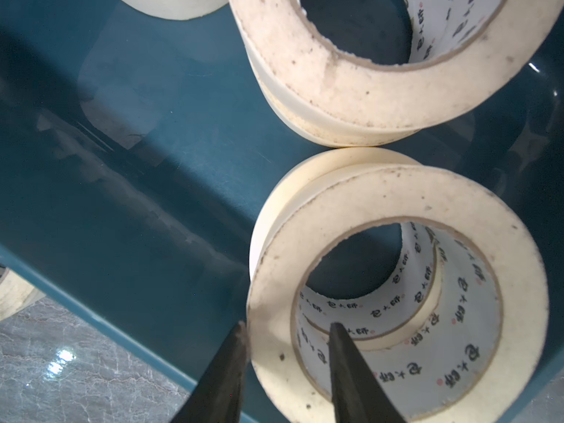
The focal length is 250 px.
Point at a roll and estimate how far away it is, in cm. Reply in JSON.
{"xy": [446, 332], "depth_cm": 11.7}
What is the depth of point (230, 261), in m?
0.170
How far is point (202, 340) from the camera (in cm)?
12.0
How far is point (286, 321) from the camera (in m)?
0.094
